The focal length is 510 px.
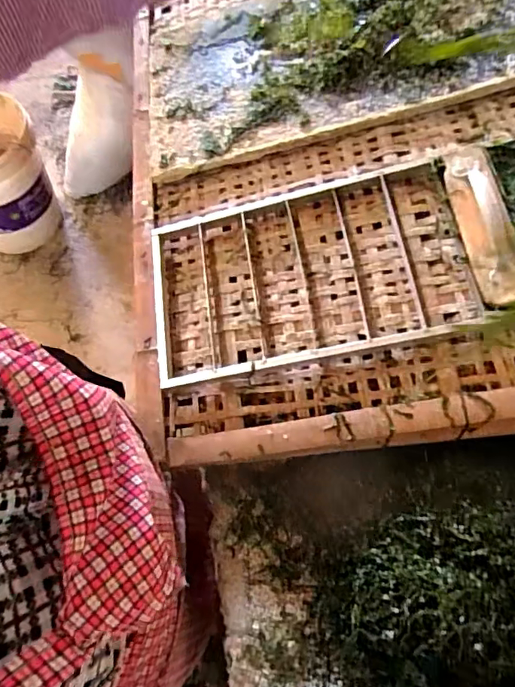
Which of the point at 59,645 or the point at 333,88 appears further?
the point at 333,88

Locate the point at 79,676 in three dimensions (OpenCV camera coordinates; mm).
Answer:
(-102, 190, 276)

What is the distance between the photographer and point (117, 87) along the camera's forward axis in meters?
1.499

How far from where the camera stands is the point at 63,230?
177.8cm

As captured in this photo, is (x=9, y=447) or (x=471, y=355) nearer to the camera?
(x=9, y=447)

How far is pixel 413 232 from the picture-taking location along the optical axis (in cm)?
67.5

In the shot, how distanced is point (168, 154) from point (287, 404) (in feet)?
1.485

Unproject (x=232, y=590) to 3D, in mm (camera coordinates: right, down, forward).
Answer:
(-31, 295, 595)

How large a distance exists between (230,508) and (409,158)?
1.735 feet

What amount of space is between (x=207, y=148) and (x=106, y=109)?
3.165ft

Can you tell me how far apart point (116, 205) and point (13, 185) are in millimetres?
445

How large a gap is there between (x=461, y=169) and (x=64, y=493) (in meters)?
0.595

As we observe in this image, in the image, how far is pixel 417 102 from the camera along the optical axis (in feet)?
2.442

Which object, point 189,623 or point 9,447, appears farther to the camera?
point 189,623

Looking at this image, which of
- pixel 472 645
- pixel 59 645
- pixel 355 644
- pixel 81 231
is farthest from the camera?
pixel 81 231

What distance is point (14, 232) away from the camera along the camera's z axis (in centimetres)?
174.7

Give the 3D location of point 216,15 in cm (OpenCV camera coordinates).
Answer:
(-7.9, -60.7, 95.8)

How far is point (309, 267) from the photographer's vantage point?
2.260 ft

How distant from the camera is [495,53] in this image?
738mm

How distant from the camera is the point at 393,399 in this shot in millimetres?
603

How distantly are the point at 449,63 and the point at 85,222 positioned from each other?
55.26 inches

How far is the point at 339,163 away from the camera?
754mm

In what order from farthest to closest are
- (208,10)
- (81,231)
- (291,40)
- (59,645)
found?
(81,231)
(208,10)
(291,40)
(59,645)
